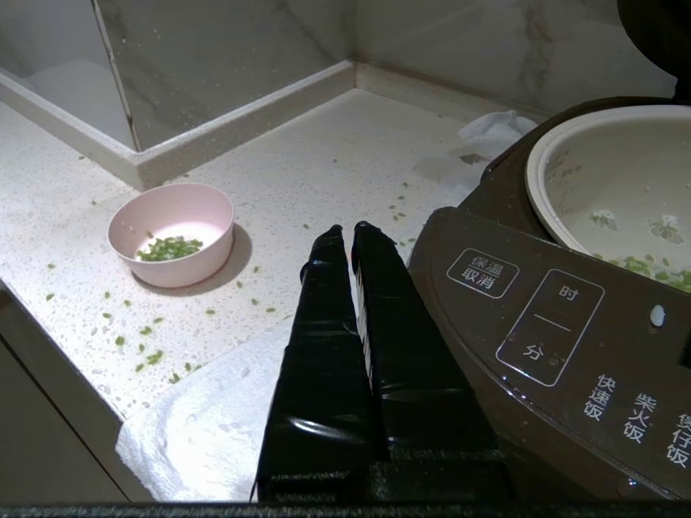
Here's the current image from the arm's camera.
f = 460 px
What depth would a depth sensor at the camera report for the bowl at [171, 234]?
Roughly 47.0 centimeters from the viewpoint.
i need the depth for the dark brown rice cooker at [576, 344]
Maybe 14.9 centimeters.
Using depth, how far is point [668, 405] from the bowl at [171, 234]?
The distance is about 43.9 centimeters.
